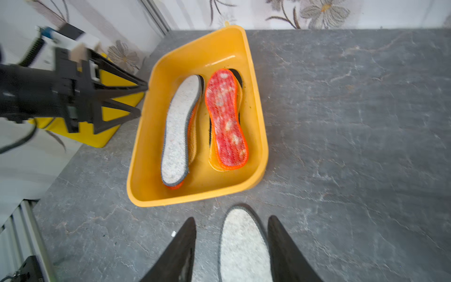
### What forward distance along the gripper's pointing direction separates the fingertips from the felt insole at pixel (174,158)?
190 millimeters from the fingertips.

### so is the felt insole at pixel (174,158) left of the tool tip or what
Yes.

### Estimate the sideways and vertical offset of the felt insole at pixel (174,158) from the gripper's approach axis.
The gripper should go 105 millimeters left and 80 millimeters down.

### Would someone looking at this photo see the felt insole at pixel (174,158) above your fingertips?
Yes.

